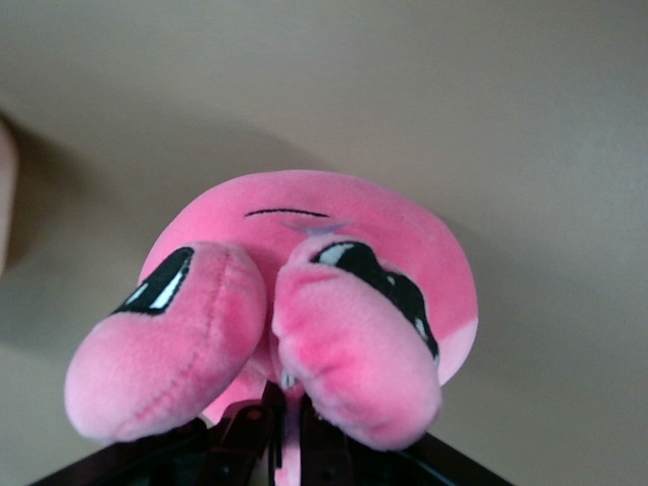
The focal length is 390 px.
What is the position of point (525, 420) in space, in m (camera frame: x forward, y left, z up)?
(0.407, -0.209, -0.185)

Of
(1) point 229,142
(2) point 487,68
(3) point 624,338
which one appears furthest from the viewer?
(3) point 624,338

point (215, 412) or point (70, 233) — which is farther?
point (70, 233)

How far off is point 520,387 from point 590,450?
0.115m

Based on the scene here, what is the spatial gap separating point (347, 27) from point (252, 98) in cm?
9.1

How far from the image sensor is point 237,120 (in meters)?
0.323

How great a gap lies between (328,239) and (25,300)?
0.431m

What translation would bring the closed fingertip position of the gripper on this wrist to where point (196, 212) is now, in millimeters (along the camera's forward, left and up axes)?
(7, 46, 74)

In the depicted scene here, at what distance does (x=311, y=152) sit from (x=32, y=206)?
27.3cm

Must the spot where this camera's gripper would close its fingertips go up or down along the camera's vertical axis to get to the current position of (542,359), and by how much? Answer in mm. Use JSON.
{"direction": "down", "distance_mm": 53}

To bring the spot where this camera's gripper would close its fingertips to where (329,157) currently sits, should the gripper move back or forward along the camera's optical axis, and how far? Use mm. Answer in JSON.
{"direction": "forward", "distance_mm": 163}

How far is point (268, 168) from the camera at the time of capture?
33.5 cm

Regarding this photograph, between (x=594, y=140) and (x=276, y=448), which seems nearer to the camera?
(x=276, y=448)

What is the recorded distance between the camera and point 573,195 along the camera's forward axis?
1.050 feet

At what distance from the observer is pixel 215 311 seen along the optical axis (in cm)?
10.3

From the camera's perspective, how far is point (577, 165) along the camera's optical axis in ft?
1.021

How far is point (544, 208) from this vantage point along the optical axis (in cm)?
32.6

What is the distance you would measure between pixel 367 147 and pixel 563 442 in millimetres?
375

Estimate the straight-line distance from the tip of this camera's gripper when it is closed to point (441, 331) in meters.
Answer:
0.071

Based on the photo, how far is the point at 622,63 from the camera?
283 millimetres

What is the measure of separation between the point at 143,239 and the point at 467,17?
13.05 inches

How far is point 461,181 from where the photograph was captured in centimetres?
32.4

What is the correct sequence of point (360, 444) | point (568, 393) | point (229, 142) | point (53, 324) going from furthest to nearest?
point (53, 324)
point (568, 393)
point (229, 142)
point (360, 444)

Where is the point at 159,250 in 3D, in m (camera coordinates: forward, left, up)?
(0.170, 0.073, -0.003)

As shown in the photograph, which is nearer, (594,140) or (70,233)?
(594,140)

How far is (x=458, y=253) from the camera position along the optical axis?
18.6 centimetres

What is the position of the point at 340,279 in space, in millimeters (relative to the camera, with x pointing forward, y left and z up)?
(107, -4, -10)
